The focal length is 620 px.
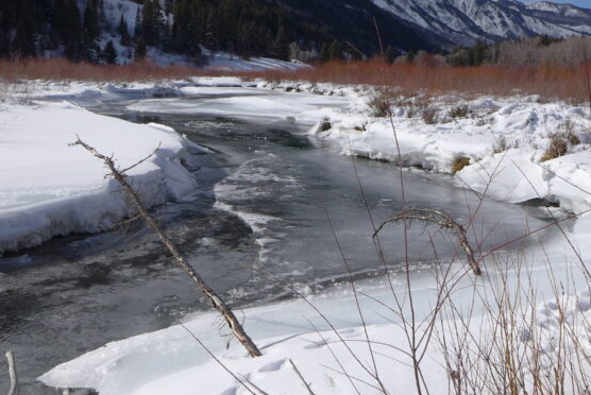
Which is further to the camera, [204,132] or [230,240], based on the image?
[204,132]

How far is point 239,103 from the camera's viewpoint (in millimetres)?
24167

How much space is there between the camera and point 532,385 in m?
2.42

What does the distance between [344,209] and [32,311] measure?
165 inches

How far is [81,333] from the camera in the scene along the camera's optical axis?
174 inches

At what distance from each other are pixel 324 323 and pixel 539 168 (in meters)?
5.48

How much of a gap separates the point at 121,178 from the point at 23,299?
1.25m

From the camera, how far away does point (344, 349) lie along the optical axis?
332 centimetres

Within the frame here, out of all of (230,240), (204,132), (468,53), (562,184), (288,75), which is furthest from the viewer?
(468,53)

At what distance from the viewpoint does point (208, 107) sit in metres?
23.2

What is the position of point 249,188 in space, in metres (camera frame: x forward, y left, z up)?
(9.28, 0.69, 0.14)

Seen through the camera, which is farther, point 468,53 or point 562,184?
point 468,53

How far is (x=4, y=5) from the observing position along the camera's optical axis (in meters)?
52.3

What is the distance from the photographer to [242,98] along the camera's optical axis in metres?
27.0

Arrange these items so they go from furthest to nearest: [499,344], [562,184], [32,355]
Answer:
[562,184]
[32,355]
[499,344]

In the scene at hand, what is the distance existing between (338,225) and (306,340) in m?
3.69

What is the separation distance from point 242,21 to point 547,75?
57.5 m

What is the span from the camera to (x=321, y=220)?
24.5ft

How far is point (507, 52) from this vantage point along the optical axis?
3709cm

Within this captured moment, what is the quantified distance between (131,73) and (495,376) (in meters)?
38.2

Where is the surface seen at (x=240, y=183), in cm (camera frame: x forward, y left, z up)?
(968, 85, 23)

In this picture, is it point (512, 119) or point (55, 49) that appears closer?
point (512, 119)

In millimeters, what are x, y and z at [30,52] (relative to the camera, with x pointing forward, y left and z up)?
(51496, 21930, 12034)
